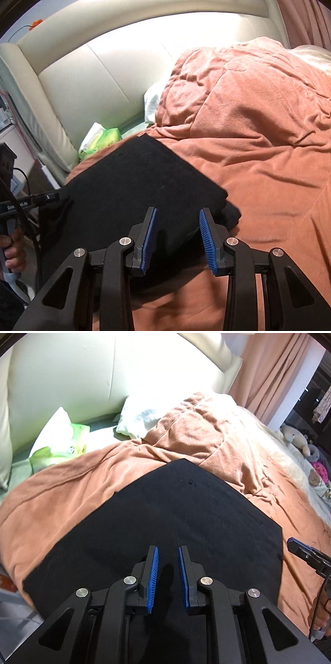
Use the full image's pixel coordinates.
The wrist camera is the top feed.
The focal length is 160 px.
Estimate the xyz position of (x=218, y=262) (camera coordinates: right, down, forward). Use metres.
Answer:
(0.024, 0.044, 0.061)

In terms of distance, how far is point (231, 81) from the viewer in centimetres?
20.9

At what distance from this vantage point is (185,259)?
0.416 ft

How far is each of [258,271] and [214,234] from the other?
3.2cm

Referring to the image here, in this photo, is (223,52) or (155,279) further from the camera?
(223,52)

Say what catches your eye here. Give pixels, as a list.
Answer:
- blanket [282, 165]
- pants [134, 183]

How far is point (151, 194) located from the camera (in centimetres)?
15.4

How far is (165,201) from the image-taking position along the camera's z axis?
145 mm

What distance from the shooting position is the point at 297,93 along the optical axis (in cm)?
16.5

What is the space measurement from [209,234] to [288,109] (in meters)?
0.199

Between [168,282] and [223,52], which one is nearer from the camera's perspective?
[168,282]

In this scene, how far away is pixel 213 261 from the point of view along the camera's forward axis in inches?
2.51

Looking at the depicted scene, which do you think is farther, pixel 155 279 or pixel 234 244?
pixel 155 279

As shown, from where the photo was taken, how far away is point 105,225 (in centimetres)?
14.5

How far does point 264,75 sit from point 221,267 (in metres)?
0.262

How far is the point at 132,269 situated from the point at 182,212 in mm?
79

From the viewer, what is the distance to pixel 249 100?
0.189 m

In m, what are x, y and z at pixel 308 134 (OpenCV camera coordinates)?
(0.191, -0.047, 0.149)
